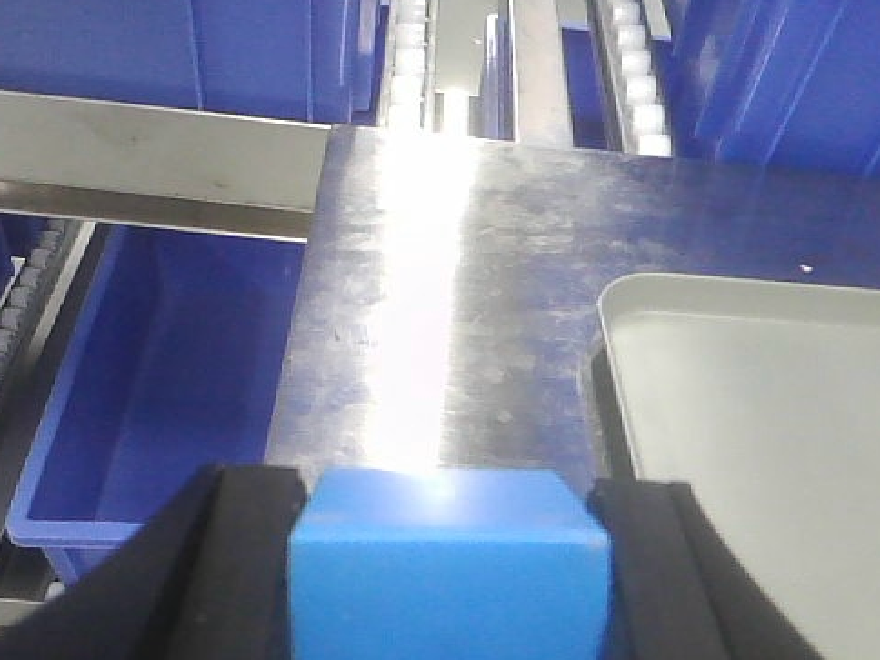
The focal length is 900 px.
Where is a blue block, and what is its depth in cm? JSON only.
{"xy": [450, 622], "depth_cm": 9.6}
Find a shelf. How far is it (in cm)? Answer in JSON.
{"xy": [97, 155], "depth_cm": 59.0}
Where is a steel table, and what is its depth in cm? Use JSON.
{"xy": [440, 311], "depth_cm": 41.9}
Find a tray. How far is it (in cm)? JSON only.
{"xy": [840, 475], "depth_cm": 35.6}
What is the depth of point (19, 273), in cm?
123.8
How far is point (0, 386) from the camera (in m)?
1.15
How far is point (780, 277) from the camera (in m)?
0.46
